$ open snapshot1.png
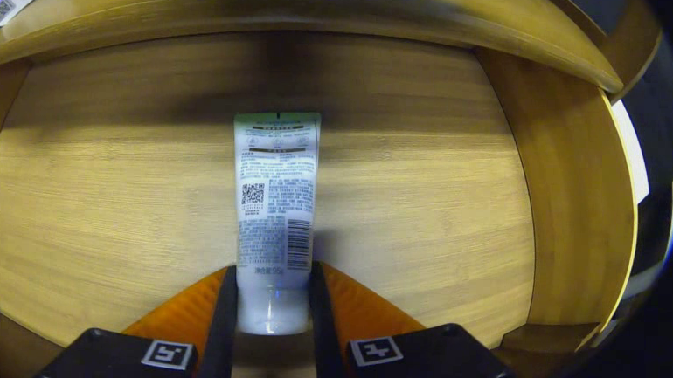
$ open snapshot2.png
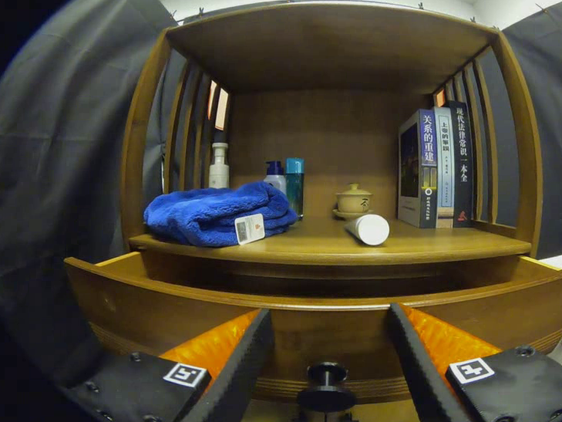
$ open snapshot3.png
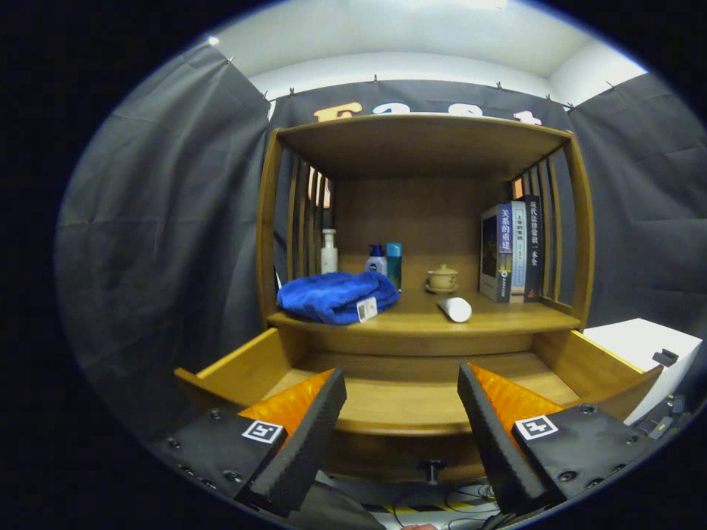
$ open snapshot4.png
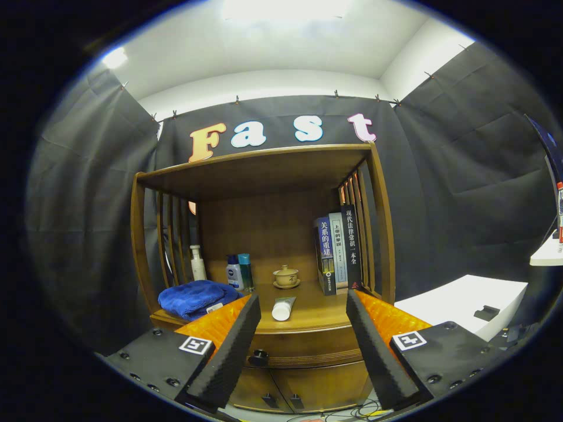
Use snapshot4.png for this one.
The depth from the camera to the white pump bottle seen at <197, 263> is 23.2 inches.
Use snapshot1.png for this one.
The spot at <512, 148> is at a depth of 8.9 inches.
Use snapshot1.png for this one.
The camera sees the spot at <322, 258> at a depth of 6.5 inches.
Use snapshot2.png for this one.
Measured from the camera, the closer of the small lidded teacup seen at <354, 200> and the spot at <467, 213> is the spot at <467, 213>.
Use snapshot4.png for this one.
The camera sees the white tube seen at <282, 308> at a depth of 13.9 inches.
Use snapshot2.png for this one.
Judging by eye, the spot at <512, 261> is 8.7 inches from the camera.
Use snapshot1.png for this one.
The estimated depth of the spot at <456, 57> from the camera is 9.3 inches.
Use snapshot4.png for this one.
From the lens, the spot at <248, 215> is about 28.5 inches away.
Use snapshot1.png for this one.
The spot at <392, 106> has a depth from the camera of 7.9 inches.
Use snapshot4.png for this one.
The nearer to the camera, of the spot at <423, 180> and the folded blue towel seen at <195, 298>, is the folded blue towel seen at <195, 298>.
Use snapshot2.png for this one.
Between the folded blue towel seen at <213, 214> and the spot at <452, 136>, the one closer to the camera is the folded blue towel seen at <213, 214>.
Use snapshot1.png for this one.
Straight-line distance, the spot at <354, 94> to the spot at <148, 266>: 7.6 inches.
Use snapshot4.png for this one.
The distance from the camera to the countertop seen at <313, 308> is 15.9 inches.
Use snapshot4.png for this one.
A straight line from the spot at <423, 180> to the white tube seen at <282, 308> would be 51.2 inches long.
